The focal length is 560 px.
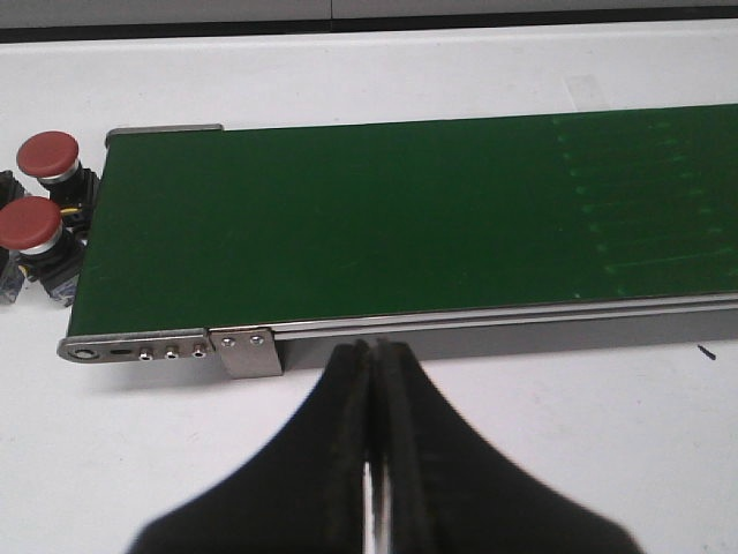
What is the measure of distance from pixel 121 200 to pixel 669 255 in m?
0.33

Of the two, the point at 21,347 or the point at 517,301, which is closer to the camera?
the point at 517,301

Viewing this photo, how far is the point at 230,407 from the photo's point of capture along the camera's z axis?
0.36m

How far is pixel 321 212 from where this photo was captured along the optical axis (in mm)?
353

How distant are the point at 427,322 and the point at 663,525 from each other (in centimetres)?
17.7

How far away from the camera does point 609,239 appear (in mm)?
344

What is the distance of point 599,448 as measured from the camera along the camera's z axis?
346 mm

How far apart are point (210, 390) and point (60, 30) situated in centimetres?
39.9

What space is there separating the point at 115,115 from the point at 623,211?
408mm

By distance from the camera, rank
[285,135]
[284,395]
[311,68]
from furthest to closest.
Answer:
[311,68], [285,135], [284,395]

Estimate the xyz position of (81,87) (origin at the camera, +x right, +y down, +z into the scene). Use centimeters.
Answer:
(-25.6, -14.5, 50.5)

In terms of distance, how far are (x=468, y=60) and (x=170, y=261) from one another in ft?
1.13

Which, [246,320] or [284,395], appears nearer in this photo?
[246,320]

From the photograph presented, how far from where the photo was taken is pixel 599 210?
0.35 metres

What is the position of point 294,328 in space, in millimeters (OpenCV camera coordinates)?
(-42, 43, 315)

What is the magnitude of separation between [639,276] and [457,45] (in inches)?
12.20

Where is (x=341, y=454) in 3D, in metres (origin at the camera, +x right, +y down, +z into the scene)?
(-0.004, 0.027, 0.077)

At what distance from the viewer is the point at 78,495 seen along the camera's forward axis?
1.074 feet

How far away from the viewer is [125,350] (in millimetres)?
312

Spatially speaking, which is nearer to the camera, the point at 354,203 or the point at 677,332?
the point at 354,203

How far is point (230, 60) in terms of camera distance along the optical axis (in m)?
0.53

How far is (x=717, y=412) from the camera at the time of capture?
359 millimetres

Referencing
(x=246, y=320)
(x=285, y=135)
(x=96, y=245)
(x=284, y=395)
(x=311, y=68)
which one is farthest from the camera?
(x=311, y=68)
